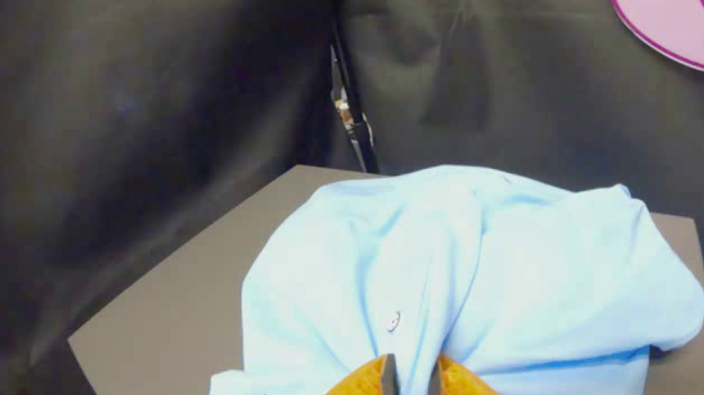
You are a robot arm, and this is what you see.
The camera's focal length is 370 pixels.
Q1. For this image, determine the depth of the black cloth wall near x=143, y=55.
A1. 271 millimetres

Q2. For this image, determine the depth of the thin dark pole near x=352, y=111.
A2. 479 millimetres

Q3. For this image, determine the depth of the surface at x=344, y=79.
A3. 449 millimetres

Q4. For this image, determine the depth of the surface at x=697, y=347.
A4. 100 millimetres

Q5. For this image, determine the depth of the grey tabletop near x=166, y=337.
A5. 194 millimetres

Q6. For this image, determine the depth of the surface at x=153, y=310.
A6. 220 millimetres

